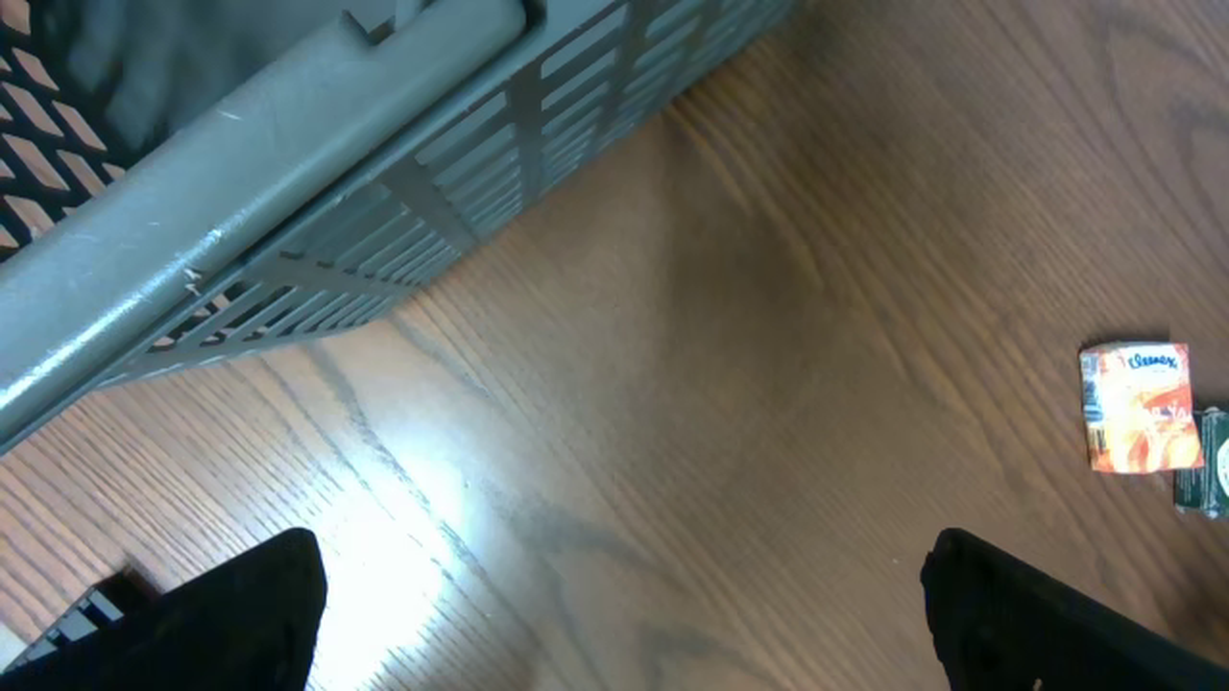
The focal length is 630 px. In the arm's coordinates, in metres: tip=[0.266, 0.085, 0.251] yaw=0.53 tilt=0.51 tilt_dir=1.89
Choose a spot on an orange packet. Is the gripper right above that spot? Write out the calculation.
Orange packet: at (1137, 373)
Going straight down, the gripper lands at: (565, 426)
Error right in the image ≈ 0.327 m
Error up in the image ≈ 0.031 m
Image right, in the arm's axes = (cos(yaw), sin(yaw)) = (cos(0.53), sin(0.53)) = (0.863, 0.506)
Image up, in the arm's axes = (-sin(yaw), cos(yaw)) = (-0.506, 0.863)
Move = error right × image right + error up × image up = 0.327 × (0.863, 0.506) + 0.031 × (-0.506, 0.863) = (0.267, 0.192) m
Target = tip + move = (0.266, 0.085) + (0.267, 0.192) = (0.533, 0.277) m
Distance to move = √(0.267² + 0.192²) = 0.329 m
Lined up (within 0.02 m)? 0.329 ≥ 0.02, so no
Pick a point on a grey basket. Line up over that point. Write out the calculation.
Grey basket: at (317, 185)
Going straight down, the gripper lands at: (565, 426)
Error right in the image ≈ -0.053 m
Error up in the image ≈ 0.064 m
Image right, in the arm's axes = (cos(yaw), sin(yaw)) = (cos(0.53), sin(0.53)) = (0.863, 0.506)
Image up, in the arm's axes = (-sin(yaw), cos(yaw)) = (-0.506, 0.863)
Move = error right × image right + error up × image up = -0.053 × (0.863, 0.506) + 0.064 × (-0.506, 0.863) = (-0.078, 0.028) m
Target = tip + move = (0.266, 0.085) + (-0.078, 0.028) = (0.188, 0.113) m
Distance to move = √((-0.078)² + 0.028²) = 0.083 m
Lined up already (within 0.02 m)? 0.083 ≥ 0.02, so no
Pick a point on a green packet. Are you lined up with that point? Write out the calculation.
Green packet: at (1201, 486)
Going straight down, the gripper lands at: (565, 426)
Error right in the image ≈ 0.379 m
Error up in the image ≈ -0.035 m
Image right, in the arm's axes = (cos(yaw), sin(yaw)) = (cos(0.53), sin(0.53)) = (0.863, 0.506)
Image up, in the arm's axes = (-sin(yaw), cos(yaw)) = (-0.506, 0.863)
Move = error right × image right + error up × image up = 0.379 × (0.863, 0.506) + (-0.035) × (-0.506, 0.863) = (0.345, 0.162) m
Target = tip + move = (0.266, 0.085) + (0.345, 0.162) = (0.611, 0.247) m
Distance to move = √(0.345² + 0.162²) = 0.381 m
Lined up (within 0.02 m)? 0.381 ≥ 0.02, so no
